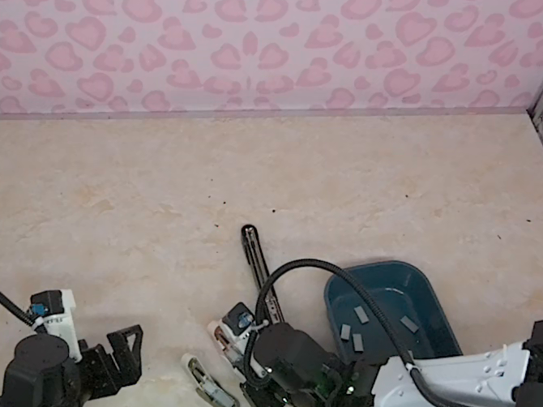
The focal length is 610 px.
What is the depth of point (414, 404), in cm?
58.5
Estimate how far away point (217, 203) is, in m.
1.093
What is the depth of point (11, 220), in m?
1.078
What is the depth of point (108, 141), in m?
1.205
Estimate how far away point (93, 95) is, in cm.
123.9
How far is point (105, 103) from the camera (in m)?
1.252
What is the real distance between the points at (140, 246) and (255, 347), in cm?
38.5
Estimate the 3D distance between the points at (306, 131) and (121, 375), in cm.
63.9
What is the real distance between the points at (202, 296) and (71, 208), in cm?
29.6
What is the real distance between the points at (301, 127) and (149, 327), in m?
0.507
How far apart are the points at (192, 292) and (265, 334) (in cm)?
28.7
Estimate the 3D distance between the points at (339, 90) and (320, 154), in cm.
15.0
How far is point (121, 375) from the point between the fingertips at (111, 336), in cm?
9.5
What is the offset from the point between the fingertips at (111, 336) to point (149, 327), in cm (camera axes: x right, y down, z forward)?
4.1, 1.5, 10.4
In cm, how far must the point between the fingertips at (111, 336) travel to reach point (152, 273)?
18.2
